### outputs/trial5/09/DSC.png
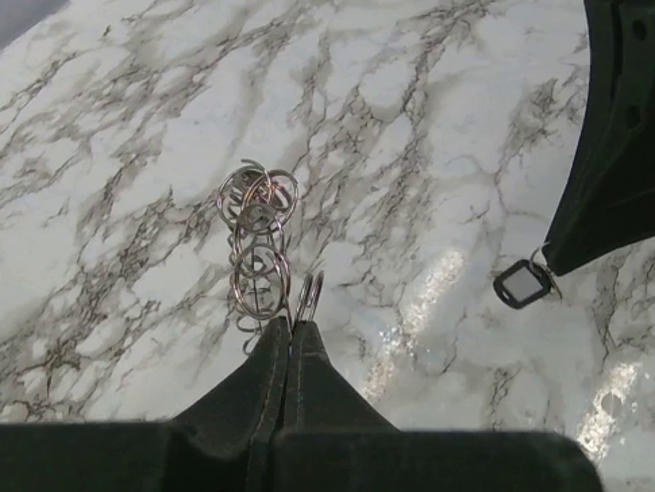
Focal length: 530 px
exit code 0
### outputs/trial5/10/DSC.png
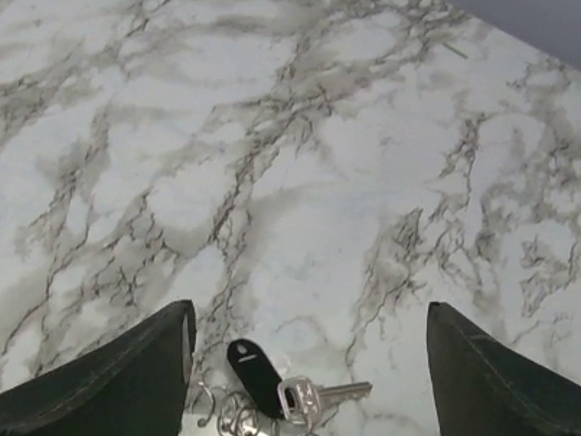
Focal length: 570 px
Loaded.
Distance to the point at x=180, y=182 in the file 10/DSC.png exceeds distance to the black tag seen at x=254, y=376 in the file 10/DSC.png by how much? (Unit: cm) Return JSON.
{"answer_cm": 8}
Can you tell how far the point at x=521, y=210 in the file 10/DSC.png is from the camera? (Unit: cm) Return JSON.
{"answer_cm": 41}
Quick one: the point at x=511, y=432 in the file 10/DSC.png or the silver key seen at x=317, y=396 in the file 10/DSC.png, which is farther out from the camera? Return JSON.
{"answer": "silver key seen at x=317, y=396 in the file 10/DSC.png"}
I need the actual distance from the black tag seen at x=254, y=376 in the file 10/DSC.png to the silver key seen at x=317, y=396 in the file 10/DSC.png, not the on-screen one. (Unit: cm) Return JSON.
{"answer_cm": 3}
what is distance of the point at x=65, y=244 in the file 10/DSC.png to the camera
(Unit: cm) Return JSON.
{"answer_cm": 32}
